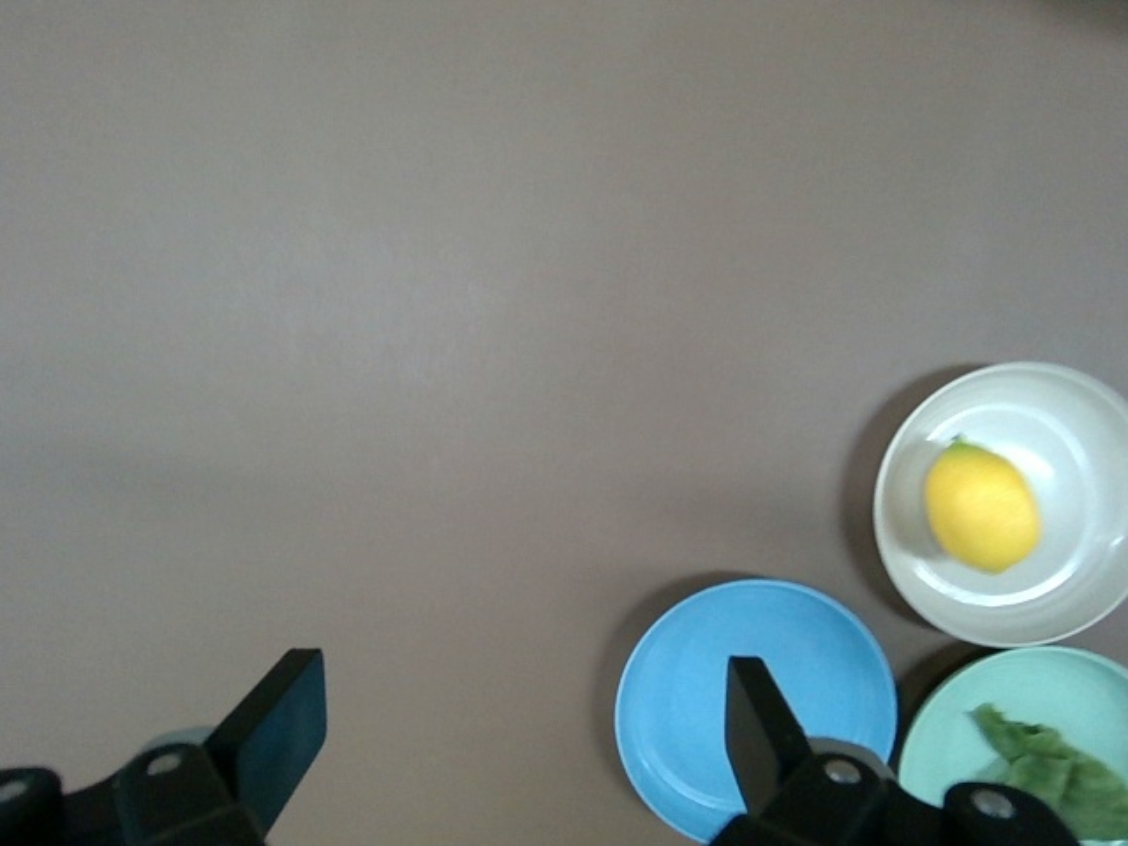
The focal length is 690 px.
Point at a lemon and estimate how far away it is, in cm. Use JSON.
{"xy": [980, 503], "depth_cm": 43.9}
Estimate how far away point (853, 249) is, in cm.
48.2
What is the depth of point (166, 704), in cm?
50.8
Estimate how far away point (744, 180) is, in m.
0.480
